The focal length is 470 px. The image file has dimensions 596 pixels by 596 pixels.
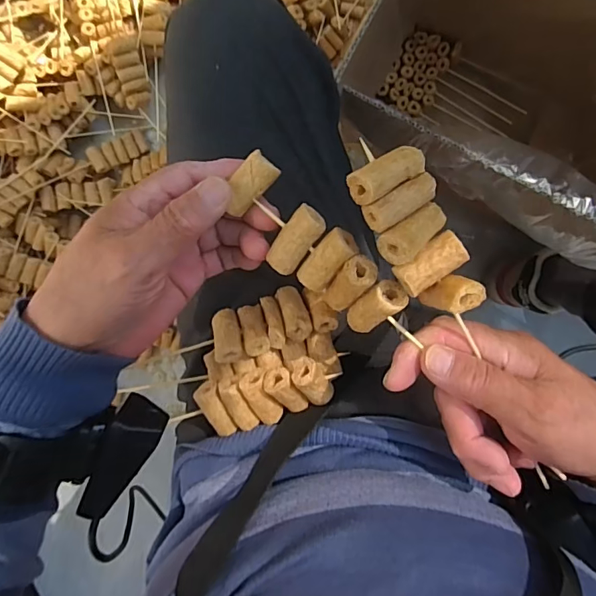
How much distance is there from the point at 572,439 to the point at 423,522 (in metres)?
0.089

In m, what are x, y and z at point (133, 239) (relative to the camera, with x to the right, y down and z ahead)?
(-0.081, -0.032, 0.237)

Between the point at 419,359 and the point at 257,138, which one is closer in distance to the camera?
the point at 419,359

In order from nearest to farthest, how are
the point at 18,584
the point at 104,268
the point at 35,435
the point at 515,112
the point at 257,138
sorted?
the point at 104,268 → the point at 35,435 → the point at 18,584 → the point at 257,138 → the point at 515,112

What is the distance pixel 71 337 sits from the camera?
0.241m

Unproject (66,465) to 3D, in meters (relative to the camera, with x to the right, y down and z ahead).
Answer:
(-0.127, 0.089, 0.287)

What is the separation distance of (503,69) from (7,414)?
653 mm

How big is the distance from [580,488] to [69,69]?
0.754 m

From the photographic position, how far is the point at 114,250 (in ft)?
0.766

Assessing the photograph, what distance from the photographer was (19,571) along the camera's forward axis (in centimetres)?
29.6

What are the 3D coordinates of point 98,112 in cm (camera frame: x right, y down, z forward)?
(-29.4, -28.2, 68.6)

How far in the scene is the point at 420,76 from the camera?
0.629 m

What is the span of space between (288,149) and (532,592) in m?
0.315

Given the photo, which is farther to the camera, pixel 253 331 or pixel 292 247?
pixel 253 331

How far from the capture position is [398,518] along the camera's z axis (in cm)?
26.5

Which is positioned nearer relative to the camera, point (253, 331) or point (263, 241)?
point (263, 241)

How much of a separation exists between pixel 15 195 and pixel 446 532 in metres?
0.674

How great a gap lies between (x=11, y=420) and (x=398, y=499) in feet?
0.671

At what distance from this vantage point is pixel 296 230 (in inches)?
9.96

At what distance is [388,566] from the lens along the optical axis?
0.825 ft

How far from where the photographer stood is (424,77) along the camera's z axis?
0.628 m

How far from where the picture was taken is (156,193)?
25.8 centimetres

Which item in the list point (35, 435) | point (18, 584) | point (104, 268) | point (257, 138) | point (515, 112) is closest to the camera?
point (104, 268)
